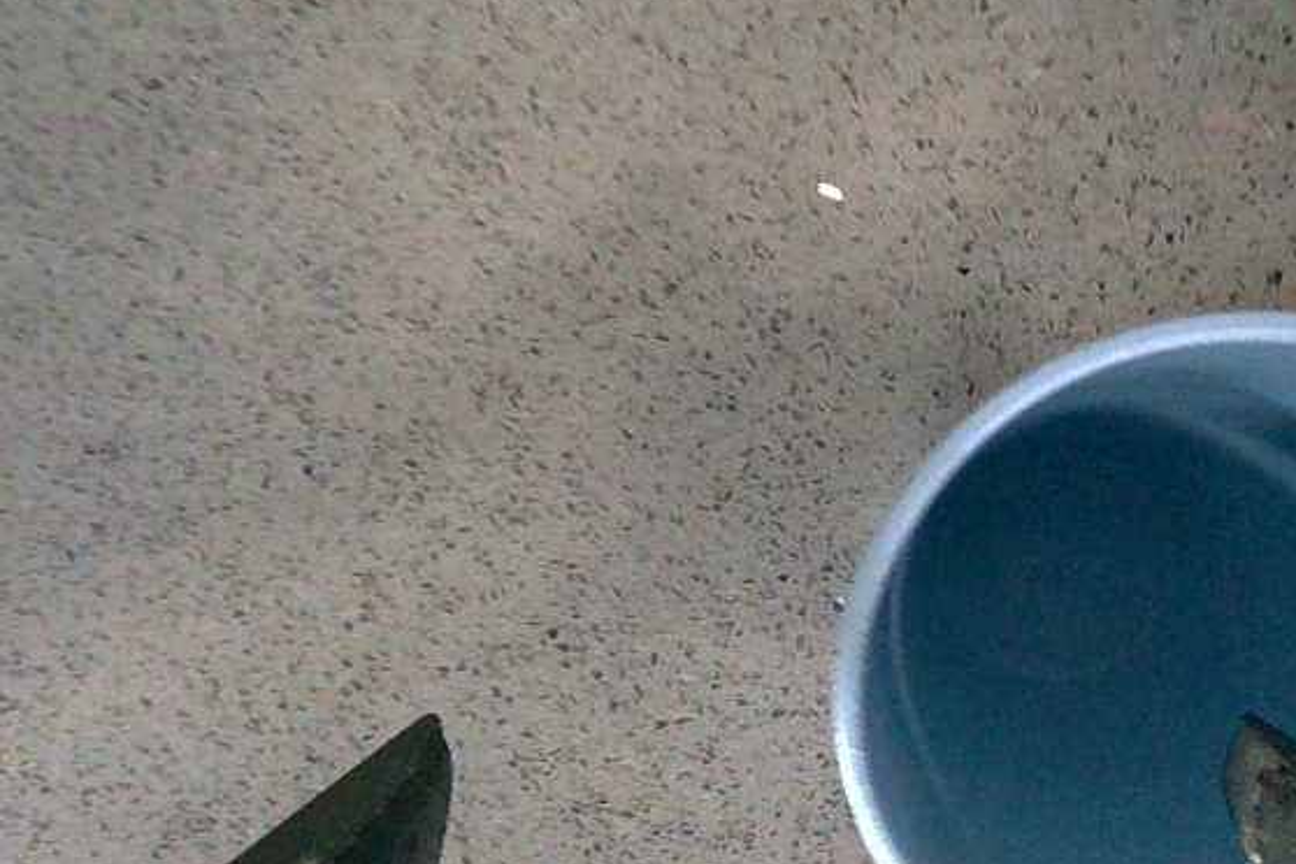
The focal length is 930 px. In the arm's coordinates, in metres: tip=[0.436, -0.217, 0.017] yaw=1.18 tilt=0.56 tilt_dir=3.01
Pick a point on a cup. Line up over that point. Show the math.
Cup: pixel (1148, 609)
Going straight down, the gripper lands at: (823, 749)
Offset right in the image ≈ 0.062 m
Offset up in the image ≈ 0.013 m
Image right, in the arm's axes = (cos(yaw), sin(yaw)) = (cos(1.18), sin(1.18)) = (0.381, 0.925)
Image up, in the arm's axes = (-sin(yaw), cos(yaw)) = (-0.925, 0.381)
Move = offset right × image right + offset up × image up = 0.062 × (0.381, 0.925) + 0.013 × (-0.925, 0.381) = (0.012, 0.062) m
New position = tip + move = (0.436, -0.217) + (0.012, 0.062) = (0.448, -0.155) m
Length of the move = √(0.012² + 0.062²) = 0.063 m
Lined up before the move (within 0.02 m)? 0.063 ≥ 0.02, so no
